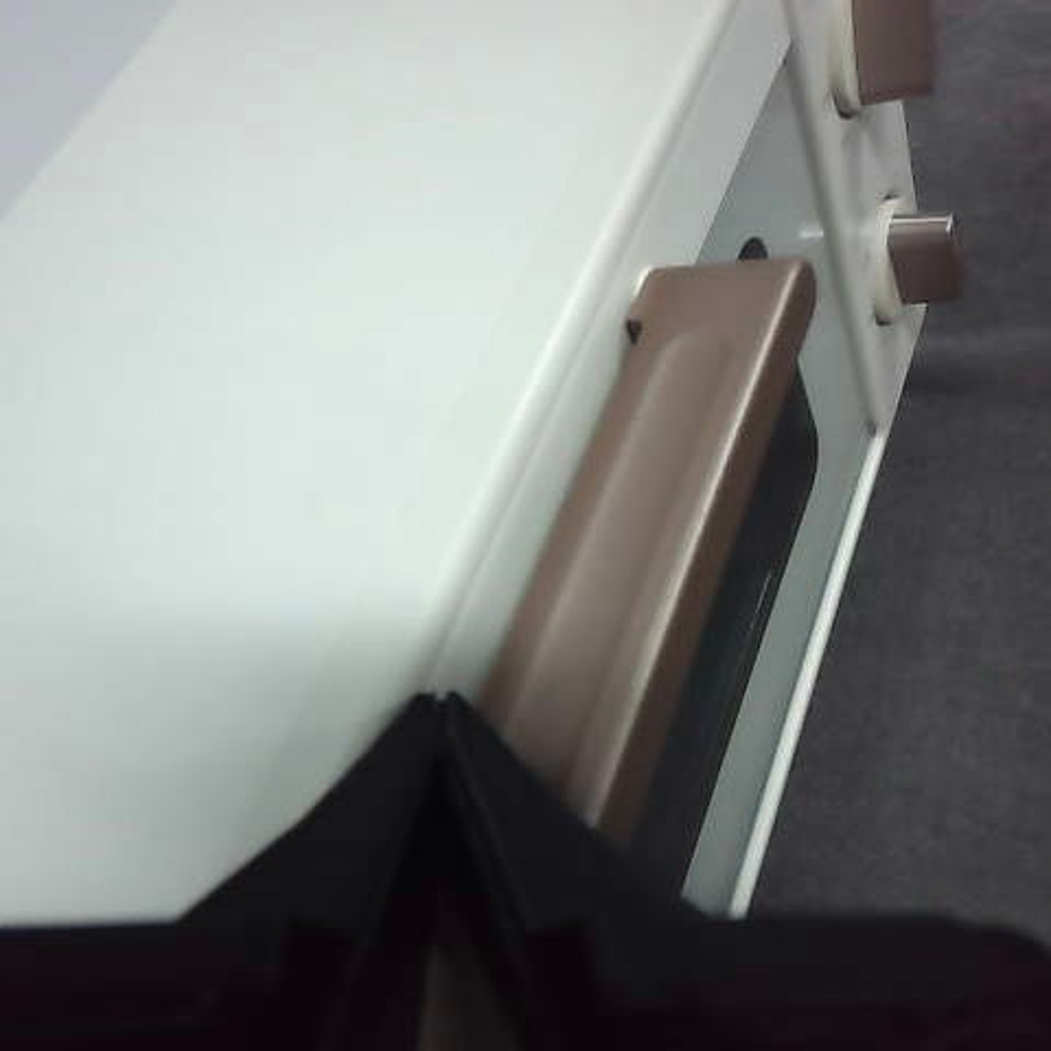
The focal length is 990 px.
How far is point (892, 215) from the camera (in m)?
0.284
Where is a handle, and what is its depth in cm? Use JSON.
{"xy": [583, 688], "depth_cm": 13.6}
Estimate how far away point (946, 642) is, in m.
0.307
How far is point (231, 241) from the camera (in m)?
0.221
